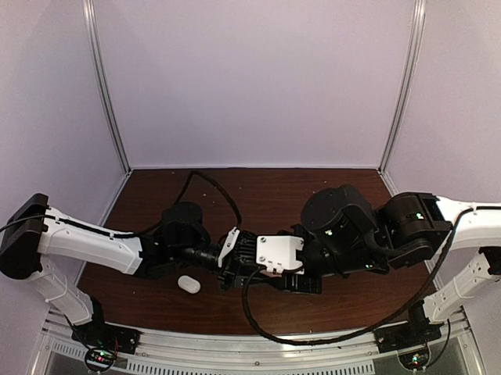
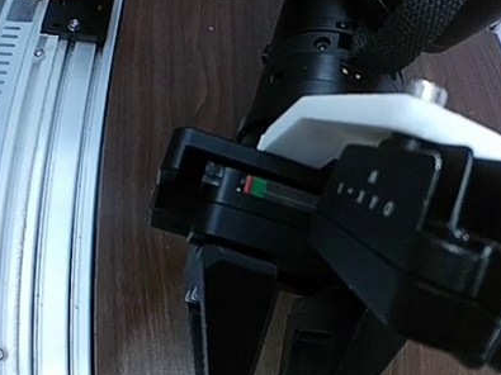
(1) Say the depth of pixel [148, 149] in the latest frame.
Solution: 0.385 m.
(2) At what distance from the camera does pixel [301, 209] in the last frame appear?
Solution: 0.113 m.
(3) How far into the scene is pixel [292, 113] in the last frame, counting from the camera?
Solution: 0.103 m.
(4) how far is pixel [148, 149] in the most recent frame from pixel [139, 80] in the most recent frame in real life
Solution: 0.076 m.
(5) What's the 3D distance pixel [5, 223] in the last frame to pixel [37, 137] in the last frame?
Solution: 0.082 m.
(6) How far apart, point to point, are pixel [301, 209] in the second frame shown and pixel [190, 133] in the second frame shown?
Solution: 0.035 m.
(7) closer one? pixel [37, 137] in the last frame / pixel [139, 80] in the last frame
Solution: Pixel [37, 137] in the last frame.
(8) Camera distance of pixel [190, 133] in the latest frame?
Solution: 0.112 m.
